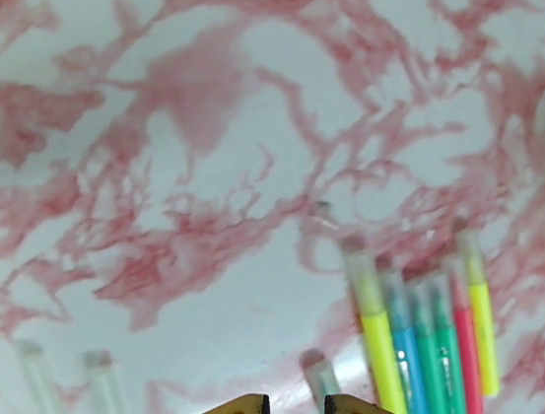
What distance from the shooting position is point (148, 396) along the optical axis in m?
0.203

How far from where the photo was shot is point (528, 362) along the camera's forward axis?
0.278 m

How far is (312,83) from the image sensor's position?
0.727 feet

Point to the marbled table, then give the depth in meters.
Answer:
(210, 48), 0.207 meters

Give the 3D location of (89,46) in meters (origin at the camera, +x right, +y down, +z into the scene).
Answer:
(-0.096, -0.082, 0.189)

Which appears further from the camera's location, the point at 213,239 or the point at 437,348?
the point at 437,348

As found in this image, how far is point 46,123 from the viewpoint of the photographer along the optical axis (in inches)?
7.31

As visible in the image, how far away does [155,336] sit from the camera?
0.204 metres

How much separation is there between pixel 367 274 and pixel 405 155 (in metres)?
0.074

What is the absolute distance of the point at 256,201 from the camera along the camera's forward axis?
0.708 ft

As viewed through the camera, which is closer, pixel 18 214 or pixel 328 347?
pixel 18 214

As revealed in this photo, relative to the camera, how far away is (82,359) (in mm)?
193

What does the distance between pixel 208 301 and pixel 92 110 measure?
114 millimetres

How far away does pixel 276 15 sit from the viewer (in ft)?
0.704

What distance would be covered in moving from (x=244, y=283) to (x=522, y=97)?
0.242 m

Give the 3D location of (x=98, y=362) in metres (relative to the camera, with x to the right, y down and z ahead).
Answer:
(-0.093, 0.081, 0.196)

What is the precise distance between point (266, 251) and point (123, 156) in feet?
0.289
